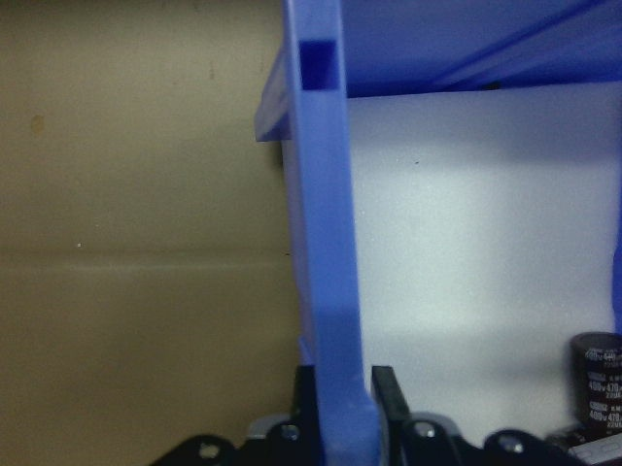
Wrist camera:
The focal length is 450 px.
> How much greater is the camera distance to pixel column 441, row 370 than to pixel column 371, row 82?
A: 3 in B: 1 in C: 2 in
C
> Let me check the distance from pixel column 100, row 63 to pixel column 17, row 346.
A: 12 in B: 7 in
B
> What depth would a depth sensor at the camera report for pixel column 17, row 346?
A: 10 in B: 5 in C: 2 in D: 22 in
A
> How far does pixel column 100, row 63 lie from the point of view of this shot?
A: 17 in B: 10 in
B
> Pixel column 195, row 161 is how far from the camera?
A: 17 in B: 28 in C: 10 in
C
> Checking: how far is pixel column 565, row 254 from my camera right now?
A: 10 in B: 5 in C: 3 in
A
